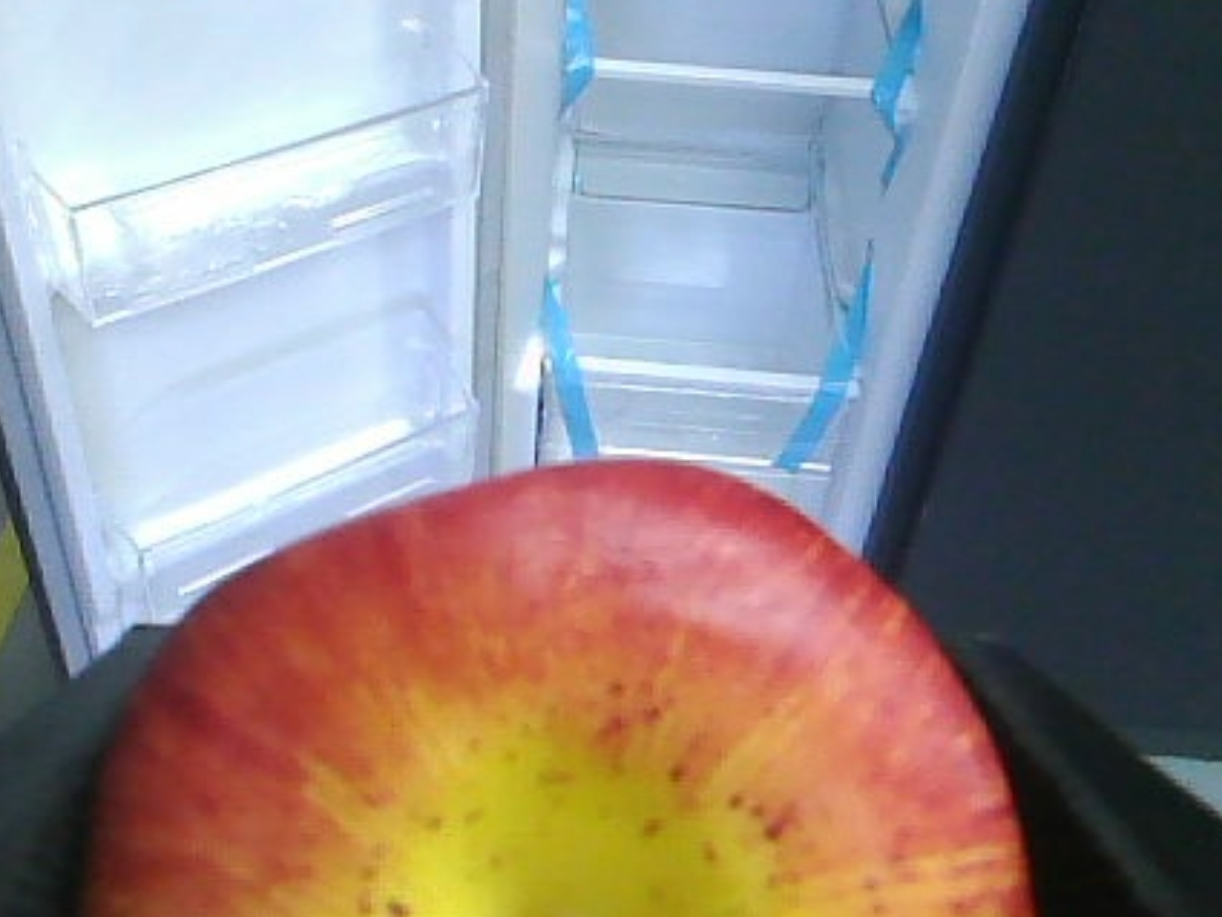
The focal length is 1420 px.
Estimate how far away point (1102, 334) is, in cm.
110.2
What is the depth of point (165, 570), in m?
1.026
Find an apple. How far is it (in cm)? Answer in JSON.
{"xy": [559, 800], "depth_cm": 8.7}
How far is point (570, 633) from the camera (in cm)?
9.2
